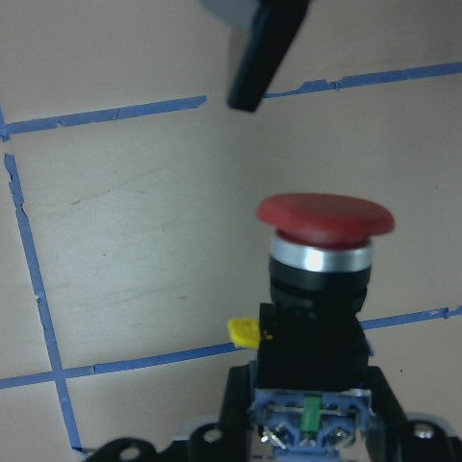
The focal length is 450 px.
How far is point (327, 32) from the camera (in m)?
0.406
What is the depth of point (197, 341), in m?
0.445
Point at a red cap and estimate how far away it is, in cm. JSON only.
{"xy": [308, 218], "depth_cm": 13.5}
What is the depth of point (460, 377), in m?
0.474
